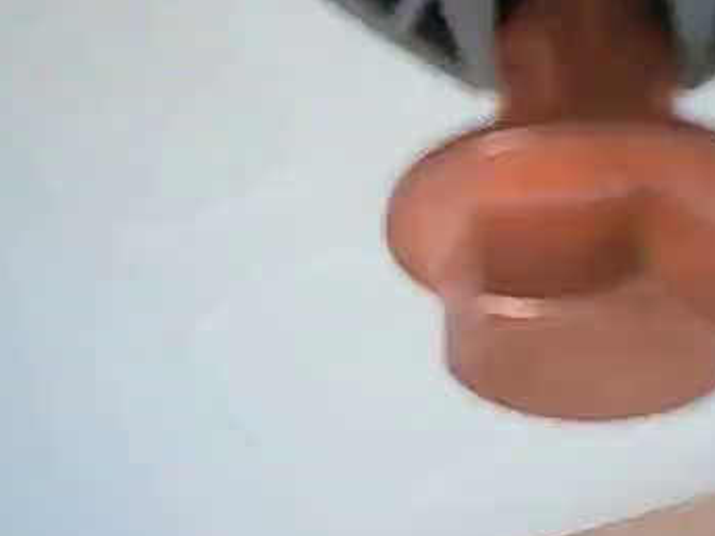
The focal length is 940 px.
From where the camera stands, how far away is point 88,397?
1.036 feet

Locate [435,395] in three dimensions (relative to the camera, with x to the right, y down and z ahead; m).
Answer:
(0.027, 0.044, 0.329)

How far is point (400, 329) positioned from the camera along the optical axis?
0.32 metres

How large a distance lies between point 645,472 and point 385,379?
10.2 cm

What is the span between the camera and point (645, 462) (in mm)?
346

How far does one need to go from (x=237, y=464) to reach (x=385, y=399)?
0.06 meters

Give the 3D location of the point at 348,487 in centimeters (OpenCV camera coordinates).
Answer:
(-0.3, 7.7, 33.4)

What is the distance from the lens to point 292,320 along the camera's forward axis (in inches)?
12.35

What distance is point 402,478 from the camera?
0.34 m

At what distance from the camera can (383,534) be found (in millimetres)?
340

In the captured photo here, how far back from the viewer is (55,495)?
1.042 ft

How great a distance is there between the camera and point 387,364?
12.71 inches

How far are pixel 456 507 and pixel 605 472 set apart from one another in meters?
0.06
